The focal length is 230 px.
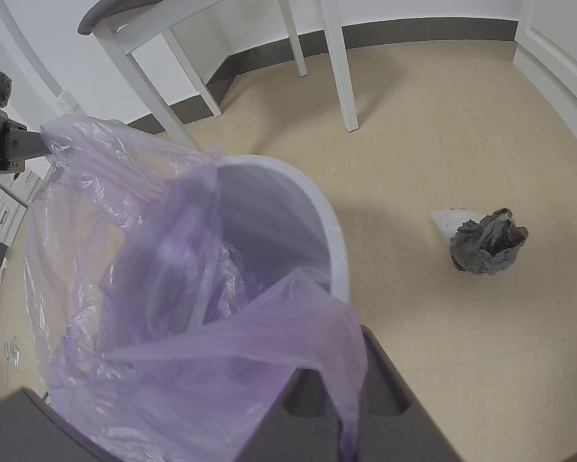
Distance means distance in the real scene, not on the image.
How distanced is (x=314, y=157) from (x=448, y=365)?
0.474 m

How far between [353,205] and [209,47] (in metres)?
0.807

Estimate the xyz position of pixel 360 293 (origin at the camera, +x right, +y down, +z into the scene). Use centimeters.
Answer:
(11.0, 10.1, 35.4)

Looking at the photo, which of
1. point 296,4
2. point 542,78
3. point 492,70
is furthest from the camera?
point 296,4

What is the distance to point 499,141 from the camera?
352mm

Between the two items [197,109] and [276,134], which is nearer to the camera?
[276,134]

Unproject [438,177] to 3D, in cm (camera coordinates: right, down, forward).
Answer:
(28.5, -10.1, 37.9)

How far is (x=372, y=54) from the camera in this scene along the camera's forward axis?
0.654m

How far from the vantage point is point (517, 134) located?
339 mm

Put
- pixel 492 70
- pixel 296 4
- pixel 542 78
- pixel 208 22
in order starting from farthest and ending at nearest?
pixel 208 22 → pixel 296 4 → pixel 492 70 → pixel 542 78

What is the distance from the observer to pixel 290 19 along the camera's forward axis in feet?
1.766

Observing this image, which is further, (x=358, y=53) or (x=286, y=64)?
(x=286, y=64)

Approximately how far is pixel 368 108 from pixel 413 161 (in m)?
0.216

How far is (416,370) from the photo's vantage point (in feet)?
0.898

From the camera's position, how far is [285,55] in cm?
78.2

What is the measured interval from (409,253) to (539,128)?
485 millimetres

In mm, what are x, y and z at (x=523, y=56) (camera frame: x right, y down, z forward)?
(691, -533, 353)

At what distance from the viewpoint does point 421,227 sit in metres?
0.354

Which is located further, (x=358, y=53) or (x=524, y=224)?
(x=358, y=53)

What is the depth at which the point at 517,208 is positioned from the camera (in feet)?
0.955

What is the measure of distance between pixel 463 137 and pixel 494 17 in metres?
0.682

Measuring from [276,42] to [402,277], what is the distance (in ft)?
3.019

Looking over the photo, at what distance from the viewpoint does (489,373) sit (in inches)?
8.88
